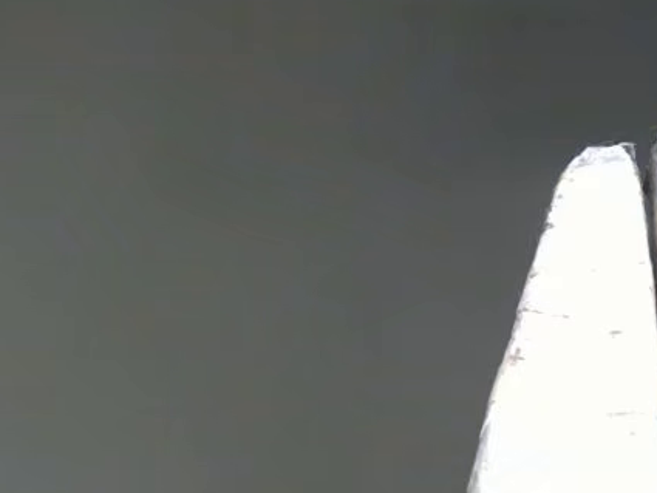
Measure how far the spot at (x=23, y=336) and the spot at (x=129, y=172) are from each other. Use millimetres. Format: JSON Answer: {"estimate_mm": 83}
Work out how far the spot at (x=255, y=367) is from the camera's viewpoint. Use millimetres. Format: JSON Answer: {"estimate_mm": 344}
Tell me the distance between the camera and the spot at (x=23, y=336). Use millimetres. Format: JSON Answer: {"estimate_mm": 347}
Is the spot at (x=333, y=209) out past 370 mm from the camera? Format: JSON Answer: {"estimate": false}
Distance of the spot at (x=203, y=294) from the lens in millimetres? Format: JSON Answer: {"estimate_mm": 324}
